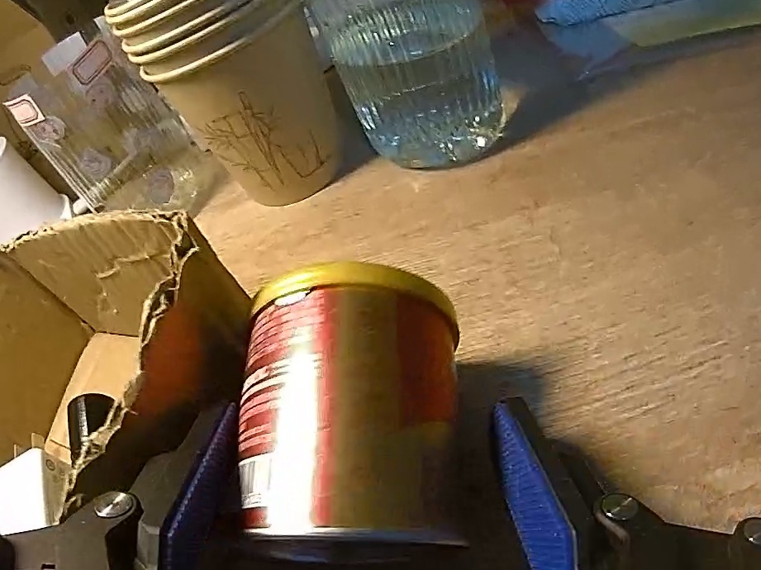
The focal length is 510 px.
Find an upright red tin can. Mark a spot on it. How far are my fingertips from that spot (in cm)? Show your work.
Where the fingertips would meet: at (366, 412), depth ≈ 12.9 cm
Upright red tin can: at (350, 418), depth ≈ 9.4 cm
Ahead = object depth − fingertip depth = 9.4 − 12.9 = -3.5 cm
Right of the fingertips ≈ -0.3 cm
Down from the fingertips ≈ -0.9 cm
Total distance = √(ahead² + right² + down²) = √((-3.5)² + (-0.3)² + (-0.9)²) = 3.6 cm
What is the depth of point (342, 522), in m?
0.08
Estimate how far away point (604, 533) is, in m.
0.07
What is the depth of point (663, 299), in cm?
13.8
